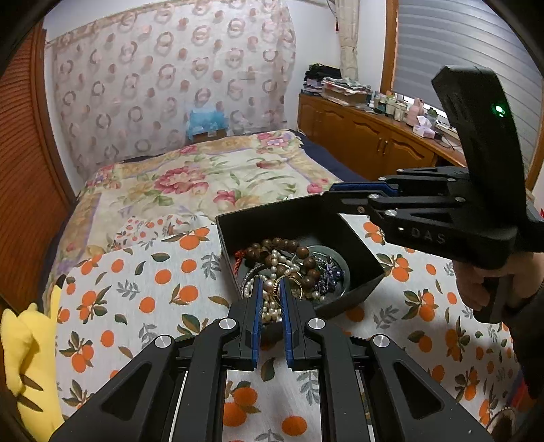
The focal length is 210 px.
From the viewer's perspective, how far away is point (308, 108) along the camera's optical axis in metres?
1.84

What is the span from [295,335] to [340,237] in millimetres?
171

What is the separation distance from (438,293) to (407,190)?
0.18m

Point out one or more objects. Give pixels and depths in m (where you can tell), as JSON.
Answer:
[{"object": "floral quilt", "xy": [204, 180], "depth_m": 0.910}, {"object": "black open box", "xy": [360, 250], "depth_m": 0.197}, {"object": "orange-print cloth", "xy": [136, 289], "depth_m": 0.204}, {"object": "green bangle", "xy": [342, 272]}, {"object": "pearl", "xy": [268, 285]}]

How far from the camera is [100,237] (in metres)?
0.59

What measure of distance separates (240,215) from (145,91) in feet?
6.15

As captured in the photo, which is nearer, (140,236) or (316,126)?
(140,236)

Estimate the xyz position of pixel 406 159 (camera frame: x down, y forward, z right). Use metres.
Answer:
(-0.464, 1.095, 0.877)

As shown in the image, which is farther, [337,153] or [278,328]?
[337,153]

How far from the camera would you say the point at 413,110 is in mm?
1070

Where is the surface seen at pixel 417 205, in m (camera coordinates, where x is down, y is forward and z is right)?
(-0.016, 0.107, 0.091)

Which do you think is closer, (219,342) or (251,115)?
(219,342)

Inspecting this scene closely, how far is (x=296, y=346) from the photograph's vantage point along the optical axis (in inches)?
2.64

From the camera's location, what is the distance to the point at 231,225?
0.22 meters

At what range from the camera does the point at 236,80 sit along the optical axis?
5.054ft

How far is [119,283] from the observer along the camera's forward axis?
206 millimetres

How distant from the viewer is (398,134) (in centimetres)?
108.5

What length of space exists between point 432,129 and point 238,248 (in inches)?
62.60
